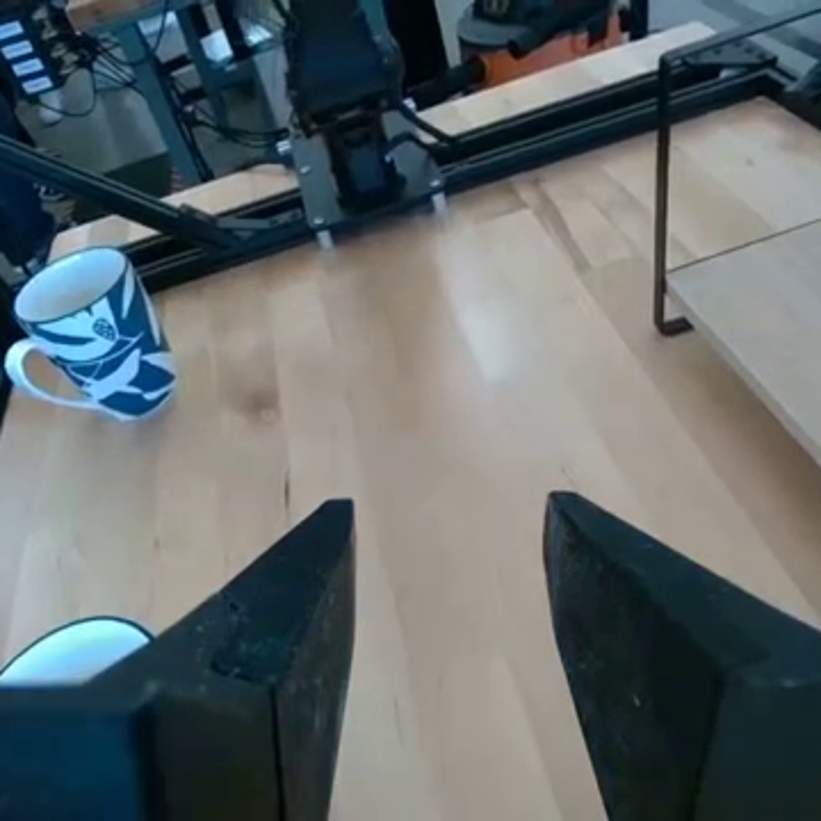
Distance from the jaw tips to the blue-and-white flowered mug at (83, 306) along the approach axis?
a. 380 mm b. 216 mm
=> a
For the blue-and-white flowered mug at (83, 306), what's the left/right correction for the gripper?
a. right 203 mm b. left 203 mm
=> b
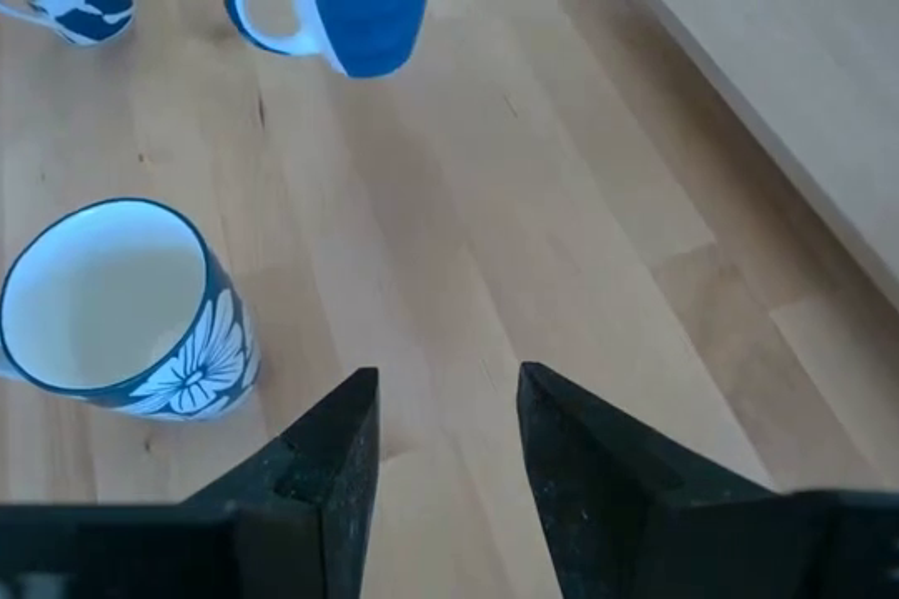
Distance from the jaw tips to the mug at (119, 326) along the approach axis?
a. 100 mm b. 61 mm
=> a
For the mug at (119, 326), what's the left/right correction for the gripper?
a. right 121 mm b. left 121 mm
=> b
